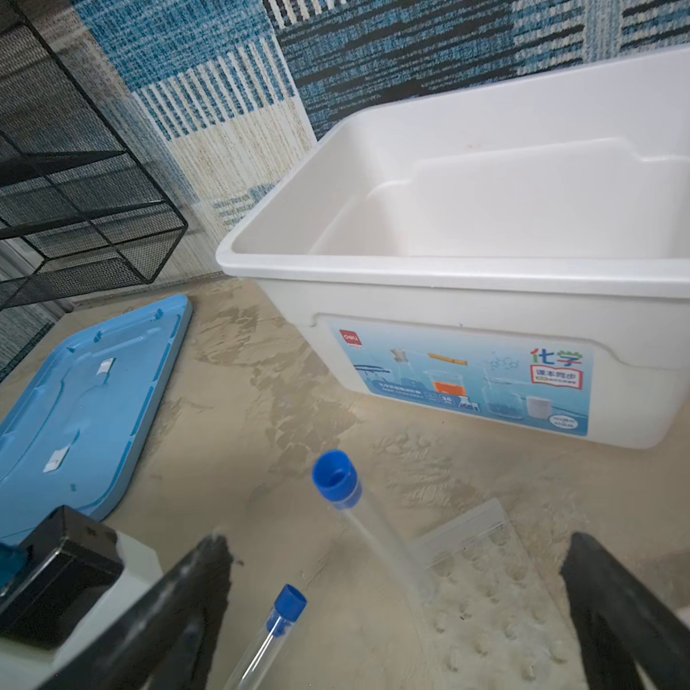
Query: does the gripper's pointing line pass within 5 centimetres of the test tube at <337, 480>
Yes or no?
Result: Yes
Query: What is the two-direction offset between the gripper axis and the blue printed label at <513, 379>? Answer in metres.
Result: 0.078 metres right and 0.048 metres down
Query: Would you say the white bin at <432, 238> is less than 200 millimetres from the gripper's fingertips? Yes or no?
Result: No
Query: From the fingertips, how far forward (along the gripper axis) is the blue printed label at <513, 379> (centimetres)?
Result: 15.3 centimetres
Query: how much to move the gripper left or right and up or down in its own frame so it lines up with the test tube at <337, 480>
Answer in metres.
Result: 0.022 metres left and 0.024 metres down
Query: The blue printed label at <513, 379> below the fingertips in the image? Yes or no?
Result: No
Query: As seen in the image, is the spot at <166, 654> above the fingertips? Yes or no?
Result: No
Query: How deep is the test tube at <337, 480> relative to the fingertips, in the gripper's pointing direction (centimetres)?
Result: 4.8 centimetres
